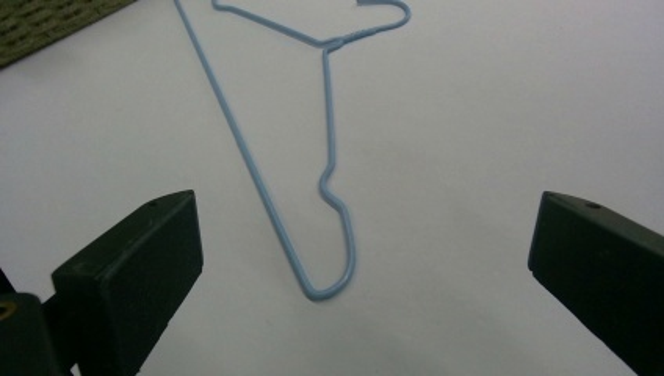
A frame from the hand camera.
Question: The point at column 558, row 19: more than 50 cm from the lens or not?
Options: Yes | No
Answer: No

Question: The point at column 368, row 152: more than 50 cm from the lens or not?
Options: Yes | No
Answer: No

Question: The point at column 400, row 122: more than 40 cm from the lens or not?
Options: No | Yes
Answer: No

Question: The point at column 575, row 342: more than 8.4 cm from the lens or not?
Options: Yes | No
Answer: Yes

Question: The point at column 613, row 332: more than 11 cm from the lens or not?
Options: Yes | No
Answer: No

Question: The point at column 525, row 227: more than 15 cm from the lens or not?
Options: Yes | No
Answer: Yes

